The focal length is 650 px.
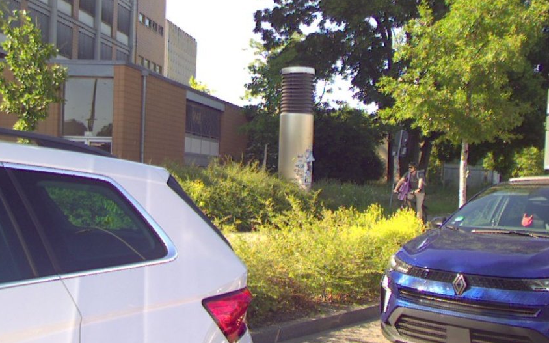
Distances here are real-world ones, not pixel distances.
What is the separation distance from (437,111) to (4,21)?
8.85m

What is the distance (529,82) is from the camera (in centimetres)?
3041

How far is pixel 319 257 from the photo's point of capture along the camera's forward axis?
26.0 ft

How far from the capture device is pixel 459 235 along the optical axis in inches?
221

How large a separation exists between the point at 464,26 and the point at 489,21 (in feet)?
1.38

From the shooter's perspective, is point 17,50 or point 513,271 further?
point 17,50

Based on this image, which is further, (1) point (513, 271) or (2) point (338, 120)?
(2) point (338, 120)

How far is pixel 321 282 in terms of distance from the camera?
767 centimetres

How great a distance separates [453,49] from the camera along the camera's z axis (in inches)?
460

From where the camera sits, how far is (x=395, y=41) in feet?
39.0

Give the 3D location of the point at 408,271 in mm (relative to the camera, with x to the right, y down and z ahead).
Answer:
(1038, 765, 5405)

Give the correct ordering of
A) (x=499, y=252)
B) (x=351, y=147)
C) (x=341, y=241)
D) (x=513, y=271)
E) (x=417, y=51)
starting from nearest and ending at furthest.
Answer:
(x=513, y=271) < (x=499, y=252) < (x=341, y=241) < (x=417, y=51) < (x=351, y=147)

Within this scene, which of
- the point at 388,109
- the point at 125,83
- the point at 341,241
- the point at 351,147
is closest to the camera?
the point at 341,241

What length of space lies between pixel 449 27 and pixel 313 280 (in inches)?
246

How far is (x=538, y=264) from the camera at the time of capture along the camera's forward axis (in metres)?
4.91

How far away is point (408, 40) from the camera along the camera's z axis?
11875 mm

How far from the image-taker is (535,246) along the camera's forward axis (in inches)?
202

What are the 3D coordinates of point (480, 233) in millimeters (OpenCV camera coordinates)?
(1639, 489, 5646)

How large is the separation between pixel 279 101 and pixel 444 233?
54.4 ft

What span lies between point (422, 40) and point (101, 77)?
14.6 m

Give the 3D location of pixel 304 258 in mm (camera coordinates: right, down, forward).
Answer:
(322, 1001, 7849)

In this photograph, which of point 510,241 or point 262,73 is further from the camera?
point 262,73

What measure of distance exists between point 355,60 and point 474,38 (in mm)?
22241
